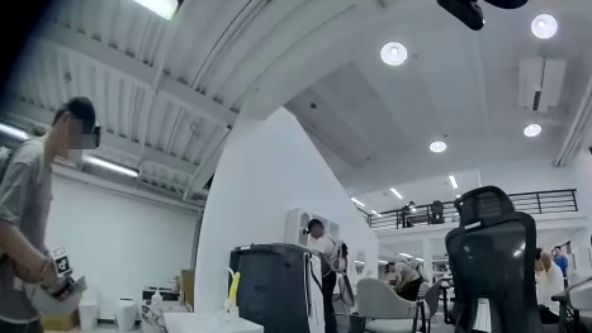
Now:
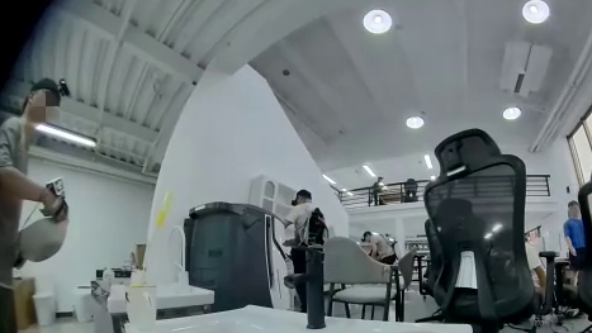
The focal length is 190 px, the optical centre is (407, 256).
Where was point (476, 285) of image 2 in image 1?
[490, 329]
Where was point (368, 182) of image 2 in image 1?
[396, 205]
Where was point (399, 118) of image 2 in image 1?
[423, 142]
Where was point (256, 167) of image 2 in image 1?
[291, 201]
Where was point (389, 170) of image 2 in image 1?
[416, 191]
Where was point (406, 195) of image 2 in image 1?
[433, 217]
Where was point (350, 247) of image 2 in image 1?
[379, 287]
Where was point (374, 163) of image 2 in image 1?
[401, 186]
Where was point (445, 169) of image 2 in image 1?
[464, 222]
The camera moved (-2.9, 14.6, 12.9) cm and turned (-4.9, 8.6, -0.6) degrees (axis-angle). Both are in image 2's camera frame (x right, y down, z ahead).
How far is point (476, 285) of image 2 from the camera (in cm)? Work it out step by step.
In image 1: (490, 329)
Lens distortion: too large to triangulate
Depth by eye ≈ 73.7 cm
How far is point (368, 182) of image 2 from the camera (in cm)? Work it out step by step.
In image 1: (396, 205)
Lens distortion: small
With the camera's turn undone = (396, 205) rotated by (4.9, -8.6, 0.6) degrees = (367, 186)
Parallax in y = 186 - 182 = 4 px, too small to triangulate
Depth by eye ≈ 662.9 cm
